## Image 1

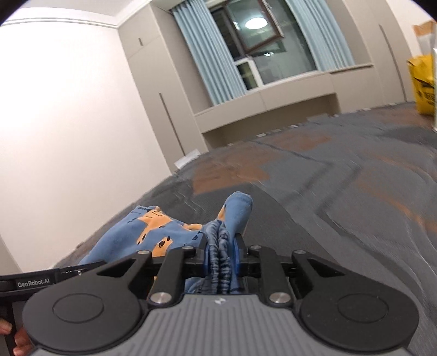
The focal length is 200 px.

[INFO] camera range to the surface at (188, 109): 1.95m
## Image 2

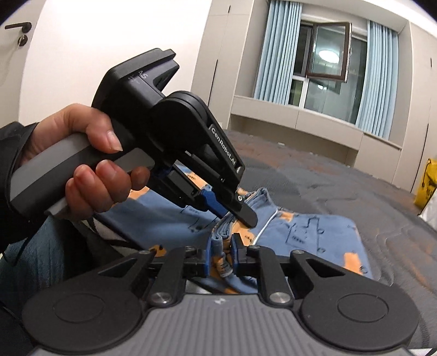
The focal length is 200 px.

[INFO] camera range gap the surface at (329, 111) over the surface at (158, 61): 2.08m
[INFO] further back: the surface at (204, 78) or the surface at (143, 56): The surface at (204, 78)
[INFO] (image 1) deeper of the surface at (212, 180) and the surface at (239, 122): The surface at (239, 122)
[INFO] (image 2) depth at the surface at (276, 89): 2.19m
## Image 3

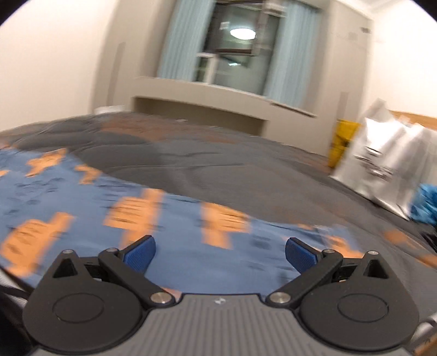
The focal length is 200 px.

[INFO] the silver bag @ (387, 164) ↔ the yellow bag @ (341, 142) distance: 0.34m
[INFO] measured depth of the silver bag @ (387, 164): 0.48m
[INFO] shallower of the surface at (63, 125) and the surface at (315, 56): The surface at (63, 125)
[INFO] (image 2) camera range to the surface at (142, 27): 1.29m
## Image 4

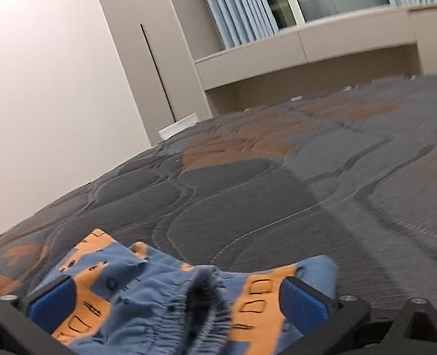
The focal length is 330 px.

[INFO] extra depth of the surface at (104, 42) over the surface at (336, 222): 1.82m
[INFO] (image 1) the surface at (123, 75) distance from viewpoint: 1.85m
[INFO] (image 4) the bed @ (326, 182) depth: 0.41m
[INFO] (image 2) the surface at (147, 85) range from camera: 0.14m
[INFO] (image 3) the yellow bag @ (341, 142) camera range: 0.79m
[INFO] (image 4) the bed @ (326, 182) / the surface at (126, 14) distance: 2.19m
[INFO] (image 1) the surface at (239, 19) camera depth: 1.90m
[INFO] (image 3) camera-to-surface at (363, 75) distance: 1.58m
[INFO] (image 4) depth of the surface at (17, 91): 1.54m
